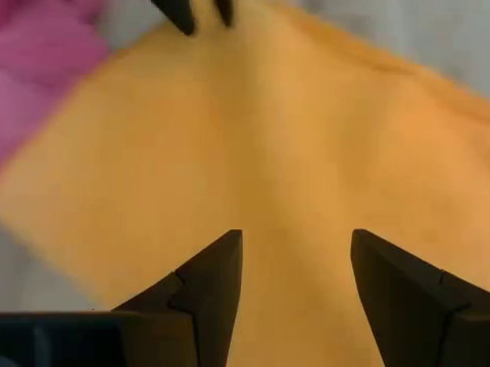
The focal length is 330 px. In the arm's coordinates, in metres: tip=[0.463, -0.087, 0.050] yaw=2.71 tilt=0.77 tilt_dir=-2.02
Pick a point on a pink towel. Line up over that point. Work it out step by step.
Pink towel: at (25, 45)
Going straight down, the gripper lands at: (292, 266)
Error right in the picture: about -0.147 m
Error up in the picture: about 0.115 m
Picture right, in the arm's axes = (cos(yaw), sin(yaw)) = (cos(2.71), sin(2.71)) = (-0.908, 0.418)
Picture up, in the arm's axes = (-sin(yaw), cos(yaw)) = (-0.418, -0.908)
Move = error right * picture right + error up * picture up = -0.147 * (-0.908, 0.418) + 0.115 * (-0.418, -0.908) = (0.085, -0.166) m
Target = tip + move = (0.463, -0.087) + (0.085, -0.166) = (0.548, -0.253) m
Length of the move = sqrt(0.085^2 + (-0.166)^2) = 0.186 m
Lined up to begin with (within 0.02 m)? 0.186 >= 0.02, so no
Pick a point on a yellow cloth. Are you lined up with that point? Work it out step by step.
Yellow cloth: at (260, 127)
Going straight down, the gripper lands at: (292, 266)
Error right in the picture: about -0.016 m
Error up in the picture: about 0.071 m
Picture right, in the arm's axes = (cos(yaw), sin(yaw)) = (cos(2.71), sin(2.71)) = (-0.908, 0.418)
Picture up, in the arm's axes = (-sin(yaw), cos(yaw)) = (-0.418, -0.908)
Move = error right * picture right + error up * picture up = -0.016 * (-0.908, 0.418) + 0.071 * (-0.418, -0.908) = (-0.015, -0.071) m
Target = tip + move = (0.463, -0.087) + (-0.015, -0.071) = (0.448, -0.158) m
Length of the move = sqrt((-0.015)^2 + (-0.071)^2) = 0.073 m
Lined up (within 0.02 m)? 0.073 >= 0.02, so no
